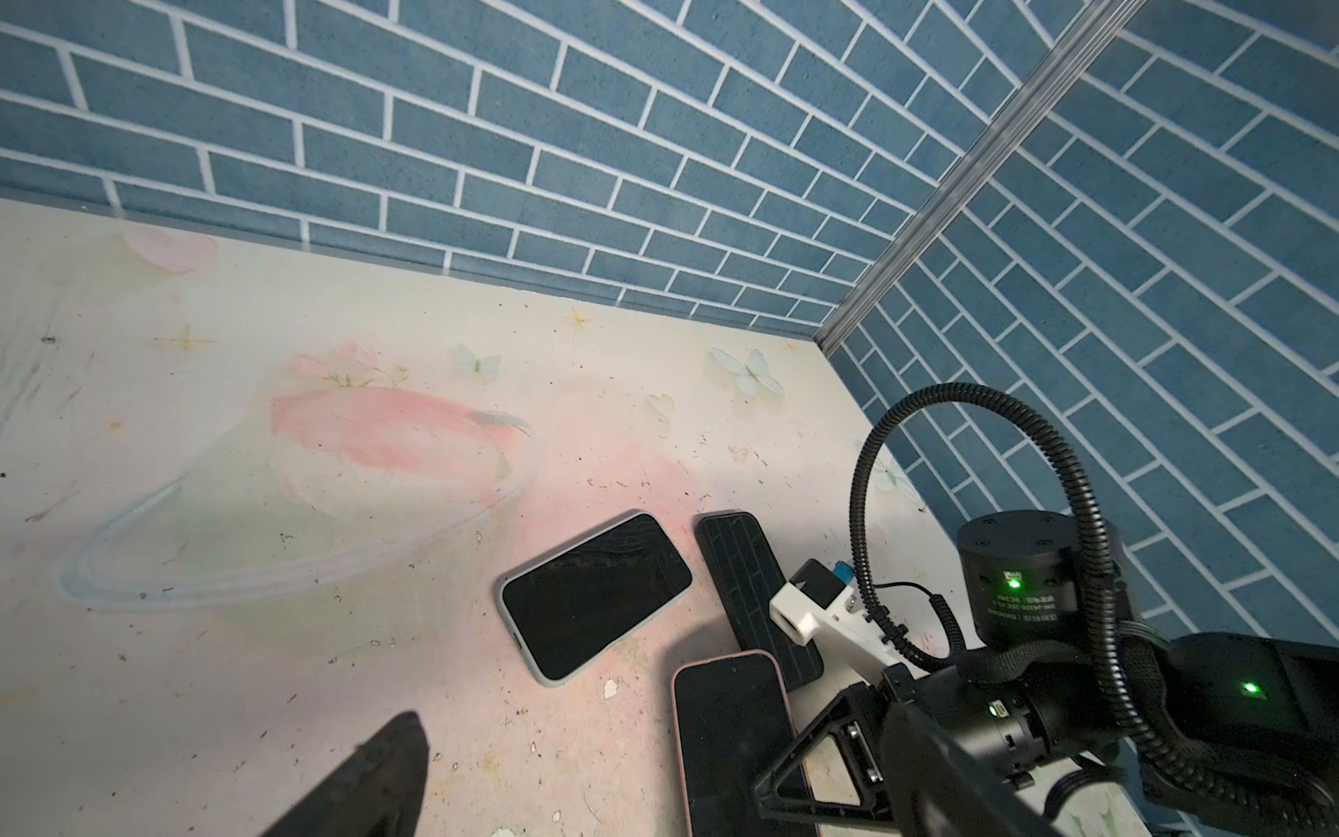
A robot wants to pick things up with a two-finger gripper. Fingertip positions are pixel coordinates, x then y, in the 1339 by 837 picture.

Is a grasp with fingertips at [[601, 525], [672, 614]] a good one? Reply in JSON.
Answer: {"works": true}

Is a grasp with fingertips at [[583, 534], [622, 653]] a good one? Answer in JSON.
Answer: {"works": true}

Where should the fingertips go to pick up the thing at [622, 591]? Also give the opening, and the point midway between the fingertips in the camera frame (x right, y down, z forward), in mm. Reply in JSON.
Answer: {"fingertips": [[571, 538], [636, 646]], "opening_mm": 90, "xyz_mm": [-37, 95, 356]}

